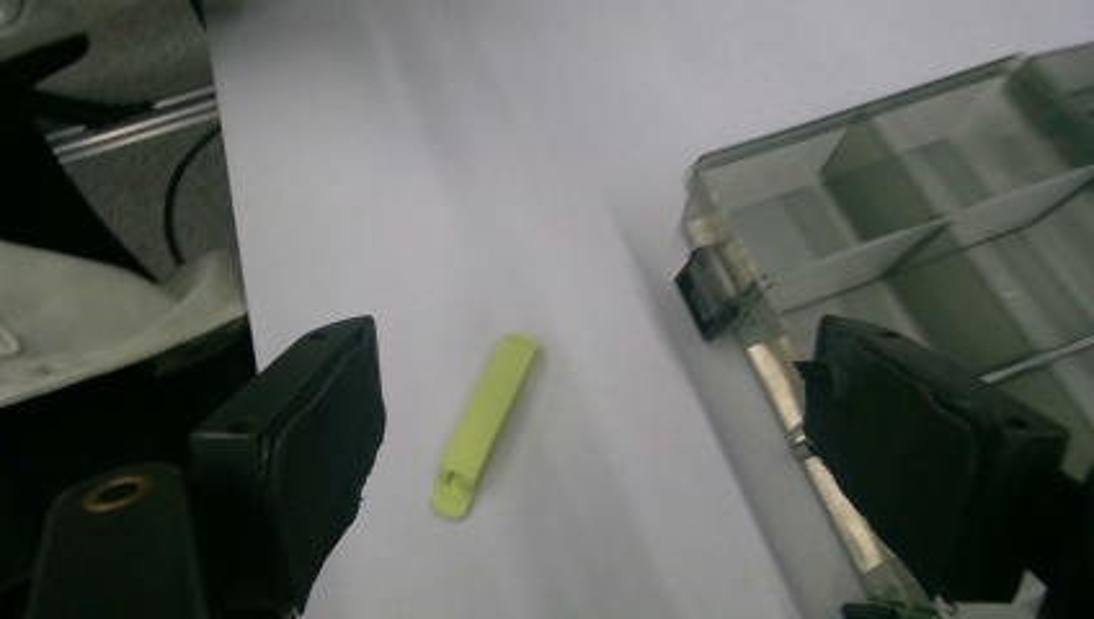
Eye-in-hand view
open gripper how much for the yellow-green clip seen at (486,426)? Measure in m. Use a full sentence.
To fit around the yellow-green clip seen at (486,426), the fingers should spread 0.014 metres.
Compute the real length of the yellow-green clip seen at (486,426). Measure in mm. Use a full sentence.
At full length, the yellow-green clip seen at (486,426) measures close to 68 millimetres.
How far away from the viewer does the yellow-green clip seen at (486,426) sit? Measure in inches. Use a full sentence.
The yellow-green clip seen at (486,426) sits 7.6 inches from the camera.
